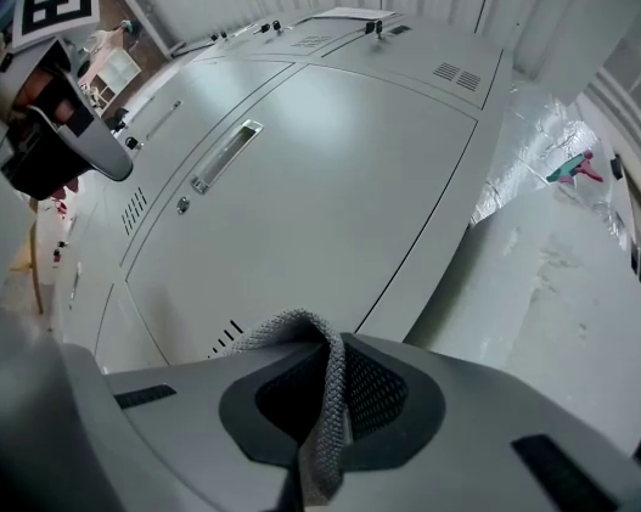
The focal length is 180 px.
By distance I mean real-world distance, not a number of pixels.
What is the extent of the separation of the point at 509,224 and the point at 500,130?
0.141 m

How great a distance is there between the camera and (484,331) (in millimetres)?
92

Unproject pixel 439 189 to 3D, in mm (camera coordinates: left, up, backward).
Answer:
(-103, 58, -134)

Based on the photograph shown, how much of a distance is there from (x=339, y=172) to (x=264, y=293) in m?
0.123

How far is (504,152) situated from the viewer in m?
0.200

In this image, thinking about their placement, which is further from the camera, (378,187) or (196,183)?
(196,183)

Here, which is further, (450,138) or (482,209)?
(482,209)

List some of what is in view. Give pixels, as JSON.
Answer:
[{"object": "grey cloth", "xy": [324, 438]}]

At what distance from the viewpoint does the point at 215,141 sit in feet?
0.662

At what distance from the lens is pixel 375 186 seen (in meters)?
0.146

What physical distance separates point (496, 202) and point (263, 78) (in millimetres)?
415

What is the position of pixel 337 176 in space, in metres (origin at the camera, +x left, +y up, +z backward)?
(-0.014, 0.071, -0.155)

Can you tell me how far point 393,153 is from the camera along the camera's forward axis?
0.489ft

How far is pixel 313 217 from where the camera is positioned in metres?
0.152

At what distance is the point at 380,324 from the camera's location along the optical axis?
126mm

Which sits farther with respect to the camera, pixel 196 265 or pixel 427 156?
pixel 196 265

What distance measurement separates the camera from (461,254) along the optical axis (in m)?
0.135

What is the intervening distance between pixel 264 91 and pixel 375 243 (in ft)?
0.892
